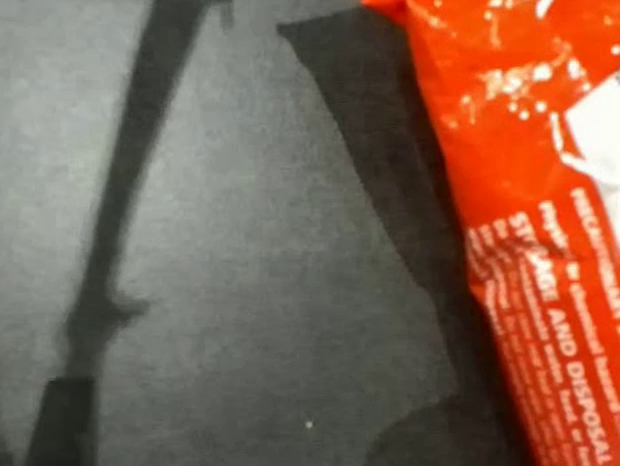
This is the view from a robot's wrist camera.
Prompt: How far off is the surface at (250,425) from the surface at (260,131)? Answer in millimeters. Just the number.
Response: 62

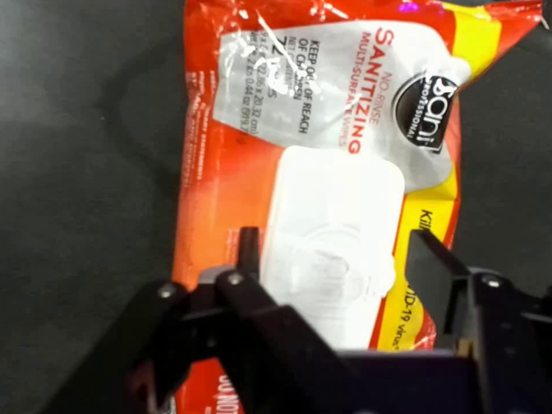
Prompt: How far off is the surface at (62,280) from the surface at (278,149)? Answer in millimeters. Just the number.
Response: 133

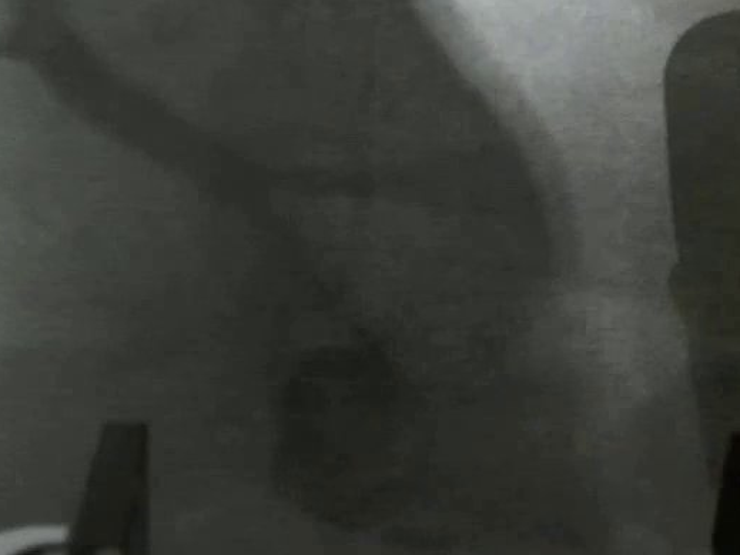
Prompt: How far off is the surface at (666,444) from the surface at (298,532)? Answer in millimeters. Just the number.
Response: 85

